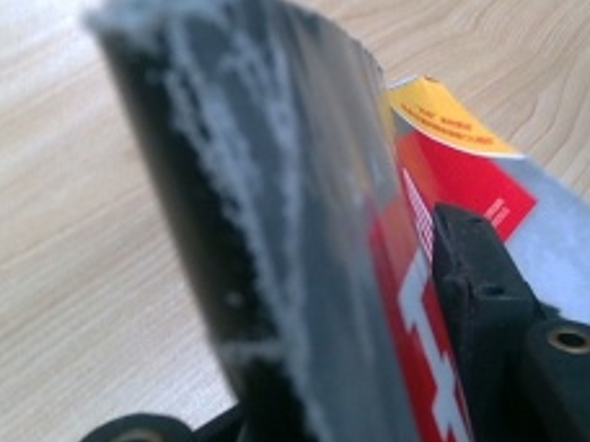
how far away is the point at [146, 321] from the camera in this shot
Tell me briefly.
I'd estimate 0.18 metres.
How much more distant than the point at [120, 368] is the point at [6, 127]? Tell me briefly.
Roughly 0.04 metres farther from the camera.
I want to know how far the point at [50, 355] is from the camera. Tell me briefly.
About 0.17 metres from the camera.
Is the point at [107, 187] less than 0.4 metres out from the lens? Write 1 for yes and 0 for no.
1
